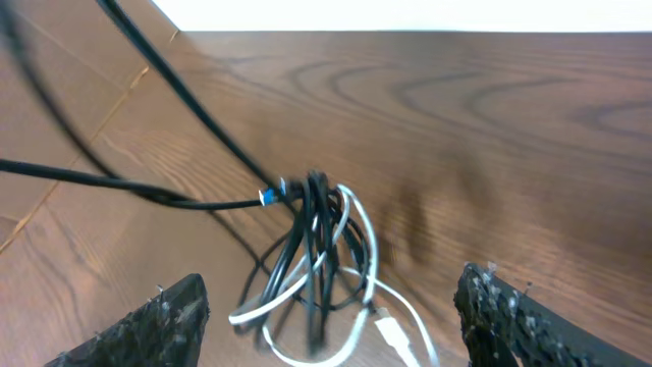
How far is the surface at <90, 300> from me, looking through this camera?
1) 20.2 inches 2) 31.2 inches
1)
Can you tell me which is farther away, the surface at <20, 72> or the surface at <102, 104>?
1) the surface at <102, 104> 2) the surface at <20, 72>
1)
Please estimate how far the surface at <504, 94> lies from the surface at <102, 104>.
1) 34.3 inches 2) 90.7 inches 3) 55.8 inches 4) 21.1 inches
1)
Give me the difference in range between the surface at <32, 247> and the surface at <513, 155>, the first being farther.
1) 25.8 inches 2) 14.5 inches
2)
Say the depth of the surface at <504, 94>.
1) 13.9 inches 2) 26.6 inches 3) 3.8 inches 4) 7.3 inches
1)
Give an estimate of the distance between the surface at <20, 72> and the surface at <372, 143>.
1) 47.5 inches 2) 30.1 inches
2)
How far away does the surface at <372, 143> sit from the point where this was shot?
1) 93.8 inches 2) 15.9 inches 3) 28.7 inches 4) 51.9 inches
2)
